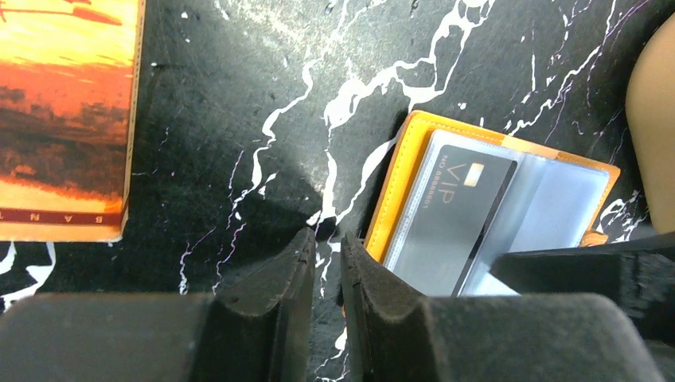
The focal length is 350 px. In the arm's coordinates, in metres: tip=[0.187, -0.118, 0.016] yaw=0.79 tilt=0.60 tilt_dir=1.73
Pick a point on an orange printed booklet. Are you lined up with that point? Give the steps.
Orange printed booklet: at (71, 40)
Spot straight below the gripper: (322, 231)
Gap right in the image ≈ -0.070 m
Gap up in the image ≈ 0.077 m
Image right, in the arm's axes = (cos(yaw), sin(yaw)) = (cos(0.79), sin(0.79)) = (0.704, 0.710)
Image up, in the arm's axes = (-sin(yaw), cos(yaw)) = (-0.710, 0.704)
Move = gap right × image right + gap up × image up = -0.070 × (0.704, 0.710) + 0.077 × (-0.710, 0.704) = (-0.104, 0.005) m
New position = tip + move = (0.187, -0.118) + (-0.104, 0.005) = (0.083, -0.113) m
Distance to move = √((-0.104)² + 0.005²) = 0.104 m
Lined up (within 0.02 m)? 0.104 ≥ 0.02, so no
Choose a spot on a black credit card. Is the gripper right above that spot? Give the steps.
Black credit card: at (472, 174)
Spot straight below the gripper: (322, 231)
Gap right in the image ≈ 0.069 m
Gap up in the image ≈ 0.021 m
Image right, in the arm's axes = (cos(yaw), sin(yaw)) = (cos(0.79), sin(0.79)) = (0.704, 0.710)
Image up, in the arm's axes = (-sin(yaw), cos(yaw)) = (-0.710, 0.704)
Move = gap right × image right + gap up × image up = 0.069 × (0.704, 0.710) + 0.021 × (-0.710, 0.704) = (0.034, 0.064) m
New position = tip + move = (0.187, -0.118) + (0.034, 0.064) = (0.221, -0.054) m
Distance to move = √(0.034² + 0.064²) = 0.072 m
Lined up (within 0.02 m)? 0.072 ≥ 0.02, so no
